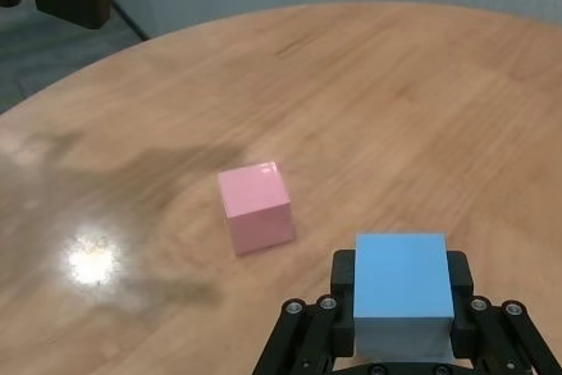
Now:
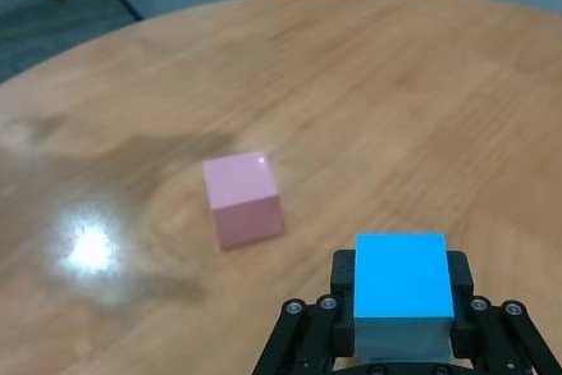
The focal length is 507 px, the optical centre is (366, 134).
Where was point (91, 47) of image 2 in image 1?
[104, 66]
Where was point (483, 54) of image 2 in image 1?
[479, 64]
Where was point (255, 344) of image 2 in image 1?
hidden
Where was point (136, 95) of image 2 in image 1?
[149, 110]
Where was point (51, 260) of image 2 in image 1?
[77, 269]
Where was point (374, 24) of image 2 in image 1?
[374, 38]
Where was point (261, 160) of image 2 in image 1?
[274, 170]
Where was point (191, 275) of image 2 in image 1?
[209, 281]
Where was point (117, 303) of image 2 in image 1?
[140, 308]
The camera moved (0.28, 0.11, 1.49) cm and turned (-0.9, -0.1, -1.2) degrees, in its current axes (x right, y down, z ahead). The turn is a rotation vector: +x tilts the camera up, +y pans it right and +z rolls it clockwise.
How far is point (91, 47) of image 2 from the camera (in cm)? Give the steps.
Same point in image 1: (104, 66)
Lens distortion: small
Without the rotation = (104, 66) rotated by (0.9, 0.1, 1.2) degrees = (106, 52)
Shift in x = 106 − 91 = 15 px
Pixels from centre = 106 − 366 = -260 px
Depth = (focal length × move right − pixels from centre × move ahead) / shift = (507 × 0.28 − (-260) × 1.49) / 15 = (141.96 − (-387.4)) / 15 = 529.36 / 15 = 35.3 cm
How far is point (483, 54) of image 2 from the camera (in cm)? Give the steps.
Same point in image 1: (479, 64)
Lens distortion: small
Without the rotation = (479, 64) rotated by (0.9, 0.1, 1.2) degrees = (482, 58)
Shift in y = 58 − 54 = 4 px, too small to triangulate
Depth ≈ 38.1 cm
